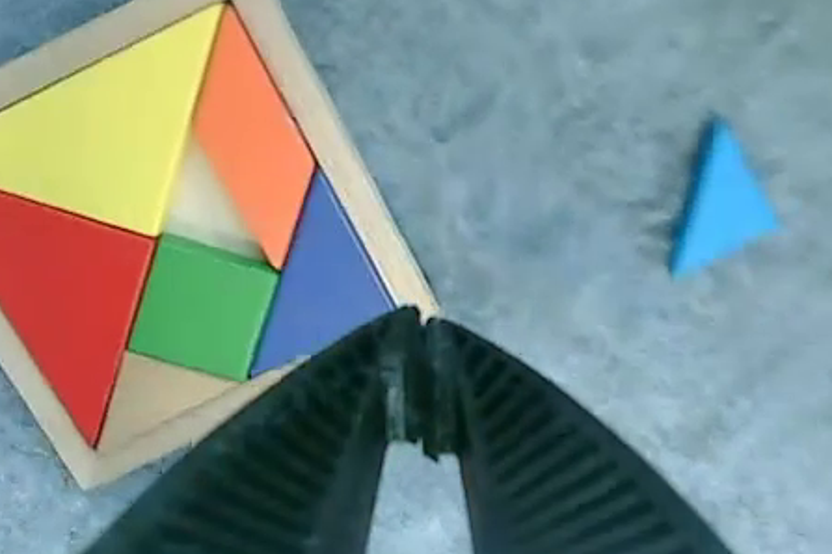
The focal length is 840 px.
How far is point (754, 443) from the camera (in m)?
0.270
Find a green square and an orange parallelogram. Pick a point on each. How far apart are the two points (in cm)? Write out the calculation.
Green square: pixel (201, 307), depth ≈ 24.3 cm
Orange parallelogram: pixel (252, 140), depth ≈ 23.4 cm
Offset in the image plane ≈ 5.1 cm
Depth offset = 24.3 − 23.4 = 0.9 cm
Total distance = √(offset in the image plane² + depth offset²) = √(5.1² + 0.9²) = 5.2 cm
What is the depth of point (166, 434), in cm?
25.2
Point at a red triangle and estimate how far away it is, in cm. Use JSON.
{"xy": [32, 279], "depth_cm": 23.9}
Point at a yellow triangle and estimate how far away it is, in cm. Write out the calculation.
Location: (95, 129)
Edge pixels: (65, 78), (143, 232)
Size in the image = √((143 − 65)² + (232 − 78)²) = 173 px
True size ≈ 4.7 cm
Distance = focal length × true size ÷ size in the image = 840 × 4.7 ÷ 173 = 22.8 cm
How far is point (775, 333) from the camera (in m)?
0.262
